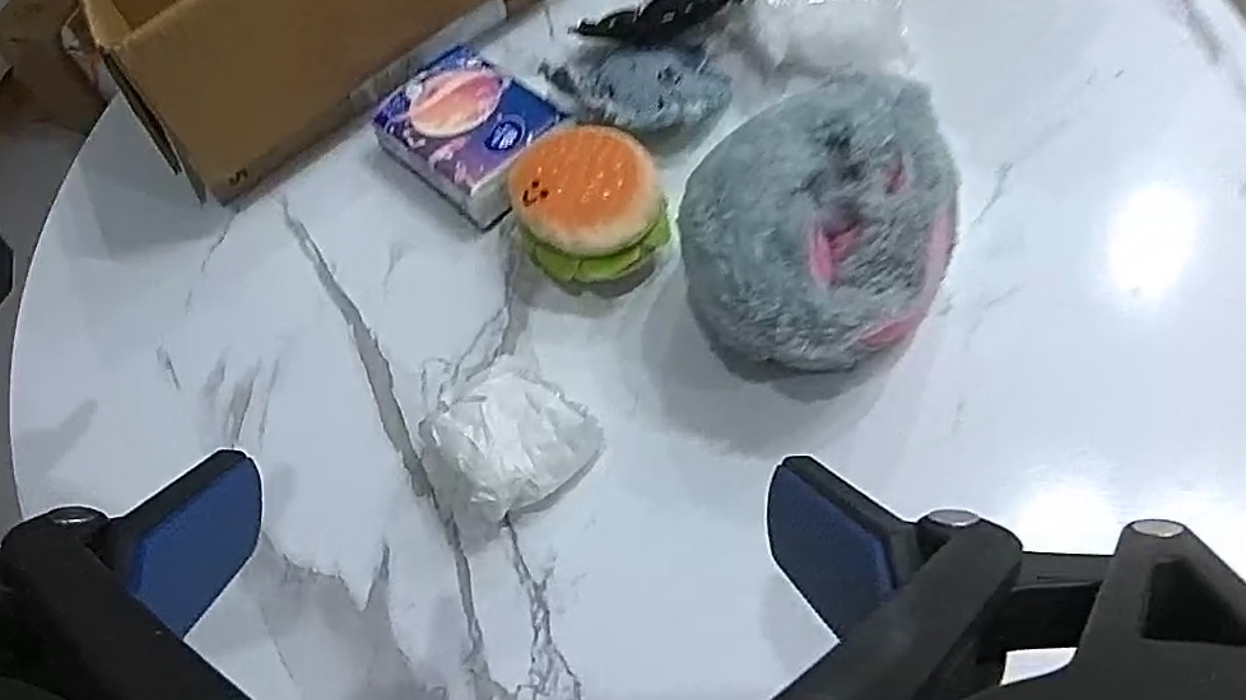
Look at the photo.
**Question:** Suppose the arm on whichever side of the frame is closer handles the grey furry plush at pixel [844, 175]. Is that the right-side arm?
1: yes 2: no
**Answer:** 1

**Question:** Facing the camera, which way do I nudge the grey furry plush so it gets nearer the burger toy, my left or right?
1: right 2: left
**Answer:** 1

